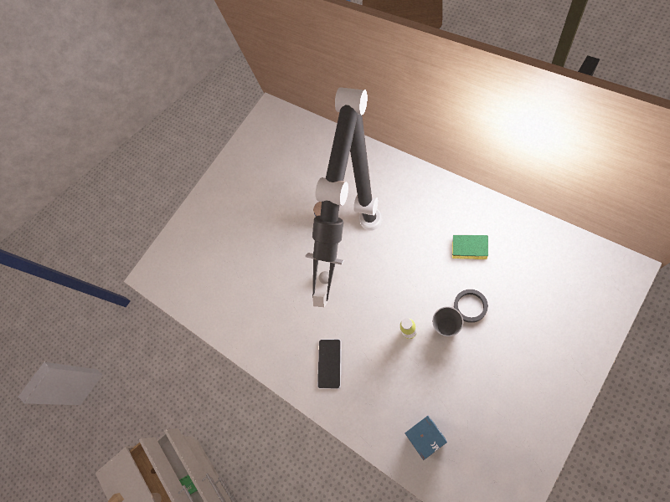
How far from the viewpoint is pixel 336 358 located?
4.569ft

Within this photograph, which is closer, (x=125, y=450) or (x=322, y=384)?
(x=322, y=384)

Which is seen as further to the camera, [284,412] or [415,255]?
[284,412]

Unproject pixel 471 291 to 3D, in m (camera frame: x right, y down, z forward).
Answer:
(0.416, 0.124, 1.361)

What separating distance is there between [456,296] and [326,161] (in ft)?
2.257

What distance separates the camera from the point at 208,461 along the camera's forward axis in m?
2.233

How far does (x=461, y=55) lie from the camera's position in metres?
1.034

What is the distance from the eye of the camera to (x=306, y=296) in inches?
58.74

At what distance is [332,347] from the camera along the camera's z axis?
1.407 m

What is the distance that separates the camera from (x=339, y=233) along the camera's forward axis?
3.559 feet

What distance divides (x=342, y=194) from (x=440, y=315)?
52.7 cm

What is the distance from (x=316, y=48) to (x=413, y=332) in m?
0.898

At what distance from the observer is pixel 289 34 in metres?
1.364

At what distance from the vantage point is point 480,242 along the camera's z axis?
4.578ft

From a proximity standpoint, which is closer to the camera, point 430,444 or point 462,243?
point 430,444

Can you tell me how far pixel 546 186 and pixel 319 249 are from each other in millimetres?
705

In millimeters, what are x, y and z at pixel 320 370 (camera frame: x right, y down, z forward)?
(-46, 372, 1391)
